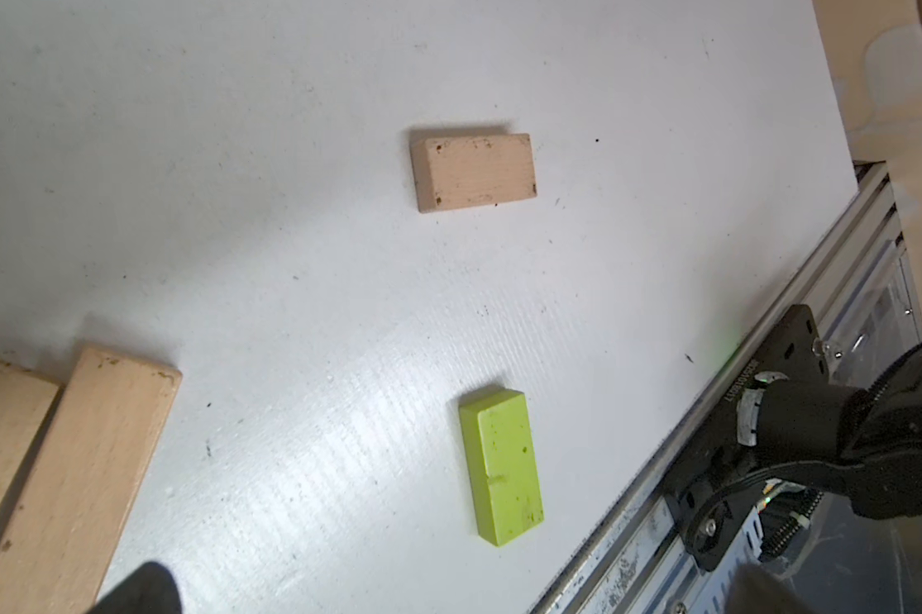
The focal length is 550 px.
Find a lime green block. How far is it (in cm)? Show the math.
Position in the image: (502, 465)
Edge pixels: (490, 394), (514, 537)
Size in the image = sqrt((514 - 490)^2 + (537 - 394)^2) = 145 px
Physical size: about 6.2 cm
Depth = focal length * physical size / size in the image = 550 * 6.2 / 145 = 23.5 cm
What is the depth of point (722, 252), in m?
0.371
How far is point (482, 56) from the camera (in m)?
0.264
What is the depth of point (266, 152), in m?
0.207
